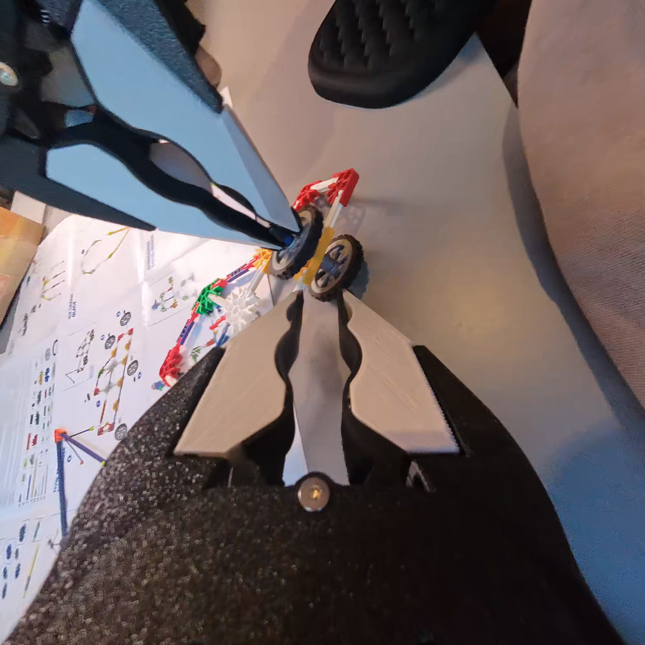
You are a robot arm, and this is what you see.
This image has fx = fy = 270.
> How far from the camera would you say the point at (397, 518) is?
0.049 meters
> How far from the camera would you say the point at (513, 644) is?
0.037 meters
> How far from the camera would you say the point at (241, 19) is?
0.322 meters
